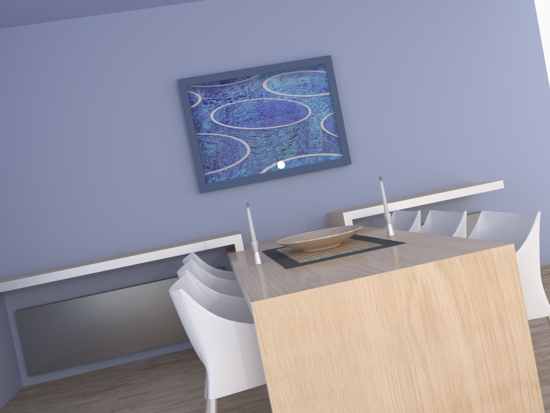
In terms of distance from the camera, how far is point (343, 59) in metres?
4.20

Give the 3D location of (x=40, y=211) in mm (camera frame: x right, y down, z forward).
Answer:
(-1792, 42, 3879)

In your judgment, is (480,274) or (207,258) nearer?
(480,274)

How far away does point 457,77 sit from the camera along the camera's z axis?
14.2ft

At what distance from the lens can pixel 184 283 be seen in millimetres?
2265

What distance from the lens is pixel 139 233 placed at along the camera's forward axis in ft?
13.0

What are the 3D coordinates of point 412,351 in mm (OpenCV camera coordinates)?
(500, 525, 1825)

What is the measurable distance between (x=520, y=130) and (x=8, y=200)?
425cm

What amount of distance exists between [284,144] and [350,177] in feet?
2.08

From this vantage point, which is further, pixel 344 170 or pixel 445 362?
pixel 344 170

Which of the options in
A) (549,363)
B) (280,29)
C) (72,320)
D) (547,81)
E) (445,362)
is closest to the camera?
(445,362)

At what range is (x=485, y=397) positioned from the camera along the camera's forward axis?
186cm

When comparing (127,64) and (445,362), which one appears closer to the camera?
(445,362)

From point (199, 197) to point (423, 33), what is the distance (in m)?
2.34

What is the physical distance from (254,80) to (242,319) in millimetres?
2278

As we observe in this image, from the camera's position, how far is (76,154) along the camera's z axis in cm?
391

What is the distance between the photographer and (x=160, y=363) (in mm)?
3771

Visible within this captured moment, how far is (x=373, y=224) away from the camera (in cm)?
423

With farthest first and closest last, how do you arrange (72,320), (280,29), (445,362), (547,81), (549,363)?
(547,81) > (280,29) > (72,320) > (549,363) > (445,362)

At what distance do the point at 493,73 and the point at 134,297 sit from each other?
3539 millimetres

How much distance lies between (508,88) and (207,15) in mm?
2645

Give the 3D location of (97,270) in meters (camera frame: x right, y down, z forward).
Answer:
(-1.22, 0.44, 3.49)

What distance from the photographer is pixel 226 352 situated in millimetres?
1891
